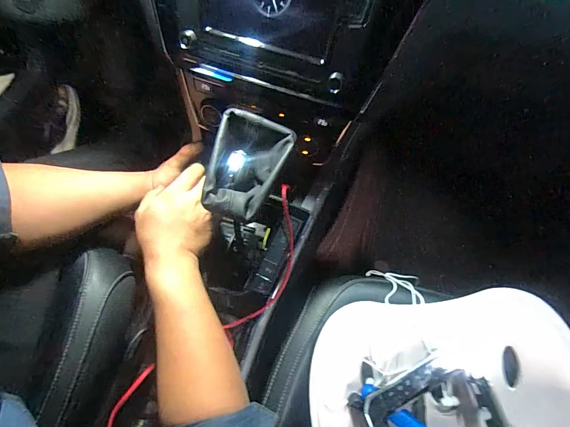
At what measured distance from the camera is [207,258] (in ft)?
1.758

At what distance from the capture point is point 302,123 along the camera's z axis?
1.457 feet

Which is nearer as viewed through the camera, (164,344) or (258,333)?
(164,344)

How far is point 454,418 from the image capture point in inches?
17.69

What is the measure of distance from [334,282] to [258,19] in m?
0.355

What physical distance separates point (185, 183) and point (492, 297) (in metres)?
0.432

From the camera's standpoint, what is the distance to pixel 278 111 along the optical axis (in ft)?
1.447

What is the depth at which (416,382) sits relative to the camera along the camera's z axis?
41.6 centimetres

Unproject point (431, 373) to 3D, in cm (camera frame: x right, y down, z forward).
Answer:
(18.3, 20.1, 41.8)

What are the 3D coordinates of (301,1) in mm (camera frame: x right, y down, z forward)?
(16, -210, 331)

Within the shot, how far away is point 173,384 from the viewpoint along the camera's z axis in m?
0.334

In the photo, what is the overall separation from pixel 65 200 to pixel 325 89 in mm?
355

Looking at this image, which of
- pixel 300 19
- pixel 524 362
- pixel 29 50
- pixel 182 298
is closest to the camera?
pixel 300 19

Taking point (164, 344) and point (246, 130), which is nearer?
point (164, 344)

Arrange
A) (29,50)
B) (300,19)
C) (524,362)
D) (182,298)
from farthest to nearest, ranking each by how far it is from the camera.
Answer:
(29,50)
(524,362)
(182,298)
(300,19)

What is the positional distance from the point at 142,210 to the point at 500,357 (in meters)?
0.511

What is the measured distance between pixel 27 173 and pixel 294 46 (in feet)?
1.135

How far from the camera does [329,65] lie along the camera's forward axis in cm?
35.2

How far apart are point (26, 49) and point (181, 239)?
584 mm

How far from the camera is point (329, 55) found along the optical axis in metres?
0.349

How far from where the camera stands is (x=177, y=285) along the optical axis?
0.396m

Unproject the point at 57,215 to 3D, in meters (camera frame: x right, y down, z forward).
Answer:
(-0.289, 0.003, 0.424)

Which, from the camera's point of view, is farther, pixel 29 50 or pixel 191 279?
pixel 29 50
